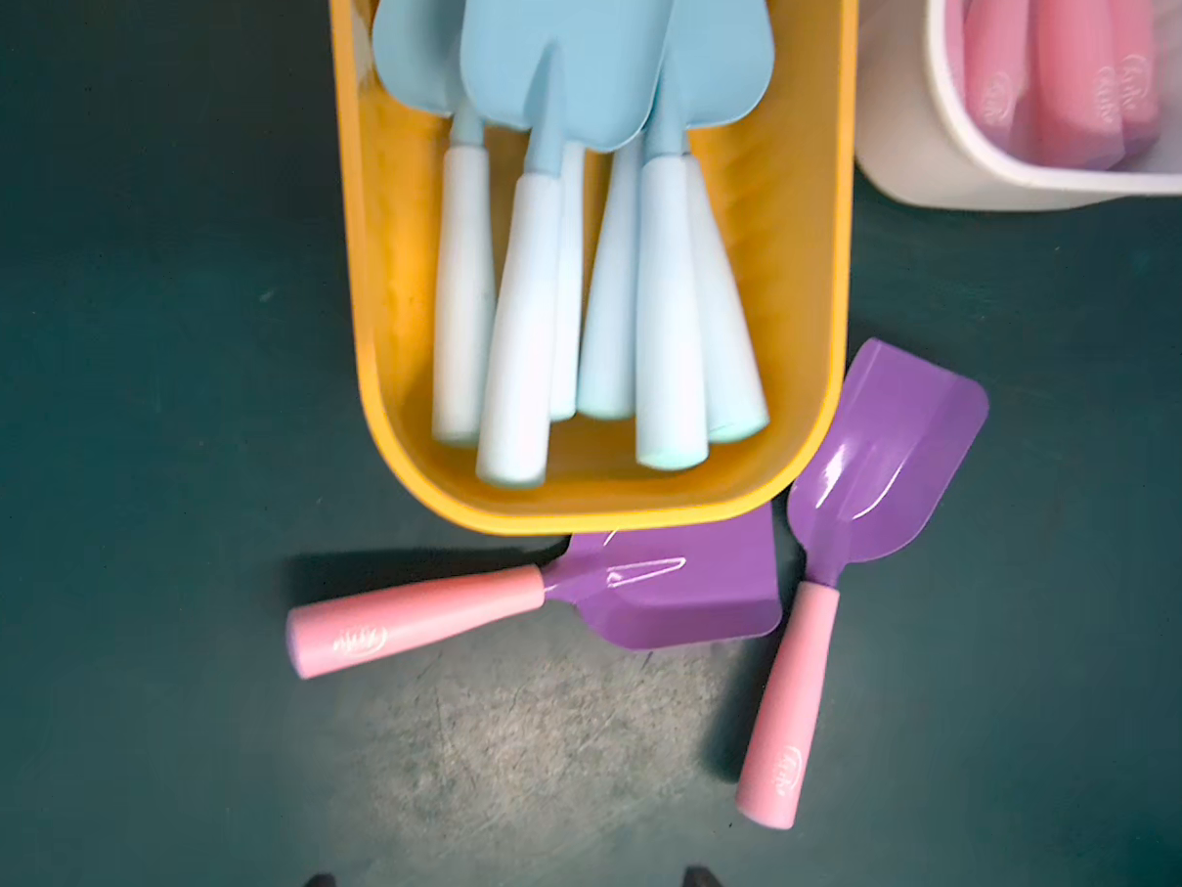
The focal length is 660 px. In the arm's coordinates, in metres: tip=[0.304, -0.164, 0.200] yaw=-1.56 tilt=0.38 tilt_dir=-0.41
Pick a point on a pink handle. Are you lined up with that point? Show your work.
Pink handle: pixel (342, 633)
Going straight down, the gripper lands at: (440, 558)
Error right in the image ≈ -0.039 m
Error up in the image ≈ -0.019 m
Image right, in the arm's axes = (cos(yaw), sin(yaw)) = (cos(-1.56), sin(-1.56)) = (0.011, -1.000)
Image up, in the arm's axes = (-sin(yaw), cos(yaw)) = (1.000, 0.011)
Move = error right * image right + error up * image up = -0.039 * (0.011, -1.000) + (-0.019) * (1.000, 0.011) = (-0.019, 0.039) m
New position = tip + move = (0.304, -0.164) + (-0.019, 0.039) = (0.285, -0.125) m
Length of the move = sqrt((-0.019)^2 + 0.039^2) = 0.043 m
Lined up (within 0.02 m)? 0.043 >= 0.02, so no
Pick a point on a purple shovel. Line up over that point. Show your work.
Purple shovel: pixel (909, 417)
Going straight down, the gripper lands at: (440, 558)
Error right in the image ≈ 0.208 m
Error up in the image ≈ 0.057 m
Image right, in the arm's axes = (cos(yaw), sin(yaw)) = (cos(-1.56), sin(-1.56)) = (0.011, -1.000)
Image up, in the arm's axes = (-sin(yaw), cos(yaw)) = (1.000, 0.011)
Move = error right * image right + error up * image up = 0.208 * (0.011, -1.000) + 0.057 * (1.000, 0.011) = (0.059, -0.207) m
New position = tip + move = (0.304, -0.164) + (0.059, -0.207) = (0.363, -0.371) m
Length of the move = sqrt(0.059^2 + (-0.207)^2) = 0.215 m
Lined up before moving (within 0.02 m)? 0.215 >= 0.02, so no
